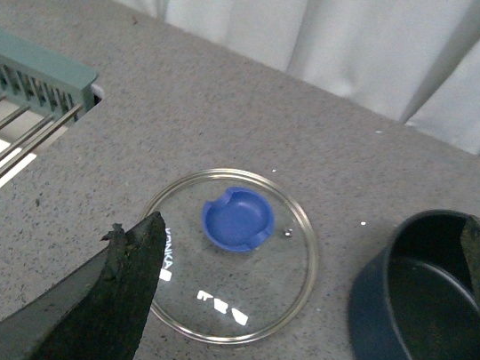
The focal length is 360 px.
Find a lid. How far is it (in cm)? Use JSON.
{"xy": [221, 296], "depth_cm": 30.2}
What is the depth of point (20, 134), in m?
0.441
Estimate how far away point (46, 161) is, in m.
0.344
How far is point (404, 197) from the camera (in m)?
0.434
